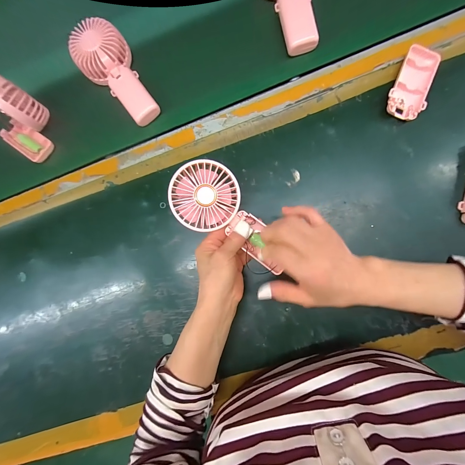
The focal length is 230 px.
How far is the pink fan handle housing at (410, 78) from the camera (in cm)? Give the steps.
Opposite edges: (429, 49), (399, 119)
Physical size: about 10.5 cm
Apparent size = sqrt((429 - 399)^2 + (119 - 49)^2) = 76 px
Depth = focal length * physical size / apparent size = 230 * 10.5 / 76 = 31.8 cm
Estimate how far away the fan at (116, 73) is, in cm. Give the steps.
Opposite edges: (77, 23), (154, 119)
Physical size: about 19.5 cm
Apparent size = sqrt((154 - 77)^2 + (119 - 23)^2) = 123 px
Depth = focal length * physical size / apparent size = 230 * 19.5 / 123 = 36.5 cm
